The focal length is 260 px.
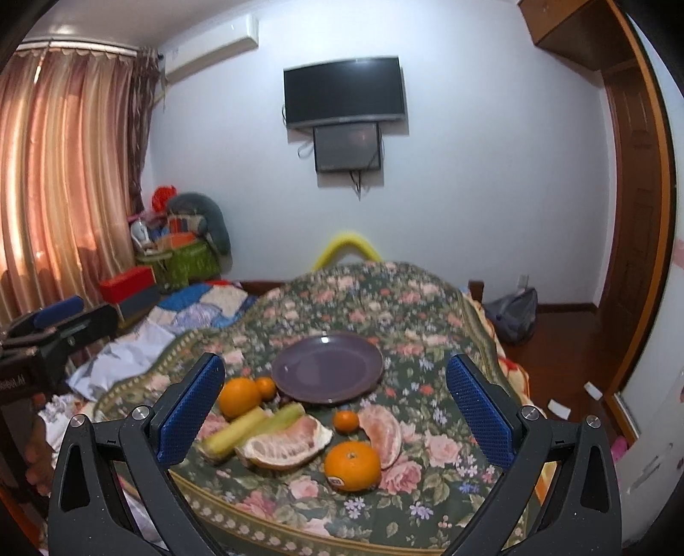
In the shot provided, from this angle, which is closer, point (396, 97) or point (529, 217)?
point (396, 97)

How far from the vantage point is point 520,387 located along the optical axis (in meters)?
0.45

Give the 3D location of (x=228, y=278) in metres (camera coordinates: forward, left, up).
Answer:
(1.967, 0.825, 0.038)

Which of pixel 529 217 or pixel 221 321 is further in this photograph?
pixel 529 217

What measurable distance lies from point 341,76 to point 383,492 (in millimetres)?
1775

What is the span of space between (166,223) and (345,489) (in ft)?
6.55

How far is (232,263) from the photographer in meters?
1.92

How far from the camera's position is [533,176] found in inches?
49.16

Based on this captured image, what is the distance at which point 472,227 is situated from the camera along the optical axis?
4.872ft

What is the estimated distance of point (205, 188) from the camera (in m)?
1.73

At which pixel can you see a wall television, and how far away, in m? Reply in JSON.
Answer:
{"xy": [344, 92], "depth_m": 1.262}

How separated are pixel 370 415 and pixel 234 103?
1993 millimetres

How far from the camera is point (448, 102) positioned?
1217 millimetres

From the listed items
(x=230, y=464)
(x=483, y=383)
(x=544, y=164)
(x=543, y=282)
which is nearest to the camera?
(x=483, y=383)

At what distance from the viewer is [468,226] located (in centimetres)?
148.8

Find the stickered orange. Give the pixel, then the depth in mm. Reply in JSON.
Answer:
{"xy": [352, 466], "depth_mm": 224}

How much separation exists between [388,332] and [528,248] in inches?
59.81

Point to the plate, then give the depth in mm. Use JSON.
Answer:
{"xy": [326, 367], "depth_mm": 448}

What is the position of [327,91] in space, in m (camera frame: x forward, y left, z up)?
(1.277, 0.039, 1.146)

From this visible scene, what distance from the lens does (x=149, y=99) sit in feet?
4.61
